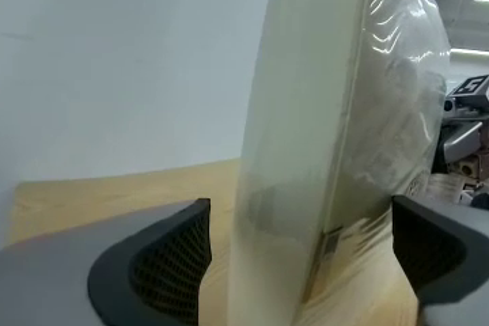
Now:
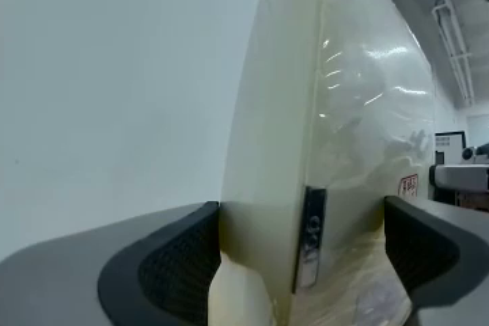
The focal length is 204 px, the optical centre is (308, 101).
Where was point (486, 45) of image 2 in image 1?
[453, 10]
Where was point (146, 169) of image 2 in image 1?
[133, 35]
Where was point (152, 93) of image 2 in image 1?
out of view
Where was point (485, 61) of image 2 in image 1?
[446, 24]
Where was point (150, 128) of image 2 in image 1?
out of view
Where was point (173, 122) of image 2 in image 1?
out of view
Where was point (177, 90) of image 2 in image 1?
out of view
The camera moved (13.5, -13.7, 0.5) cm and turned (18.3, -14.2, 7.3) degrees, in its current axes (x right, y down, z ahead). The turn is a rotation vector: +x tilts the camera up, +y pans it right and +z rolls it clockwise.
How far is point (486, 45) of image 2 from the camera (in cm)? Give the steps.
In image 1: (453, 10)
Lens distortion: too large to triangulate
Depth by eye ≈ 349.4 cm
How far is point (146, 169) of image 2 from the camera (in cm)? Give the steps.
In image 1: (133, 35)
Lens distortion: too large to triangulate
Depth by eye ≈ 40.9 cm
